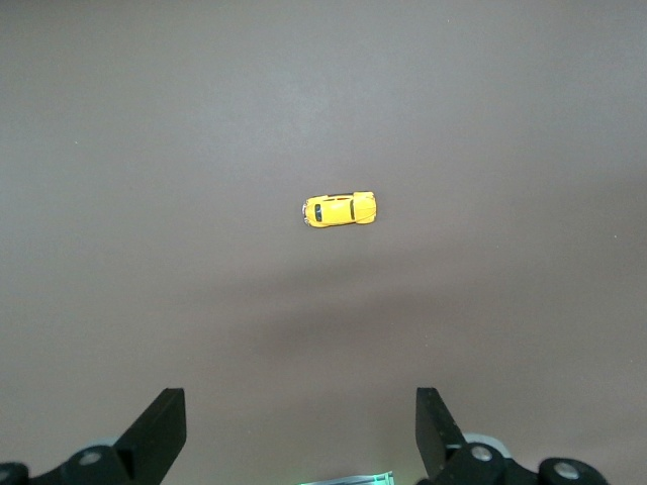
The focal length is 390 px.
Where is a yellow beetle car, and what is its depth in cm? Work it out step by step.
Location: (336, 209)
Opposite edges: (302, 212), (376, 206)
Apparent span = sqrt((376 - 302)^2 + (212 - 206)^2) = 74 px
Real span: about 10.9 cm
Depth = focal length * real span / apparent span = 390 * 10.9 / 74 = 57.4 cm
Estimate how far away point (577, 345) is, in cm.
65.1
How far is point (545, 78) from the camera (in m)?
0.572
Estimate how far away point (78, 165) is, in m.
0.584
